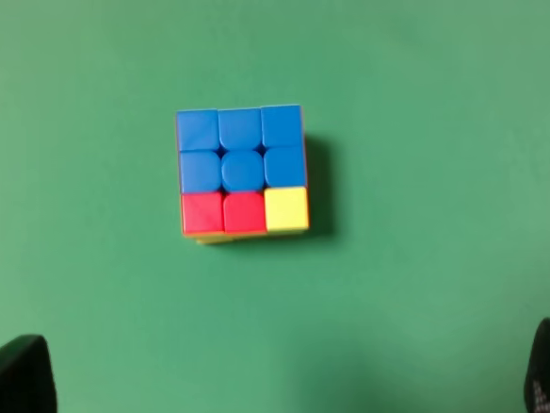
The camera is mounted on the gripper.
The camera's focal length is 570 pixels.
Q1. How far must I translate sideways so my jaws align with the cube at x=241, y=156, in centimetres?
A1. 1.4 left

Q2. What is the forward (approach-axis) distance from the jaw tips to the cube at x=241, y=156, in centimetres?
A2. 14.1

